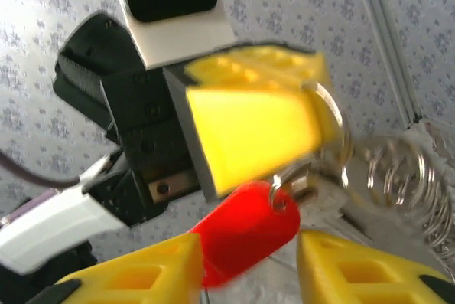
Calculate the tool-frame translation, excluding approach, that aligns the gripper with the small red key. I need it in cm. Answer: left: 0.2 cm; up: 0.7 cm
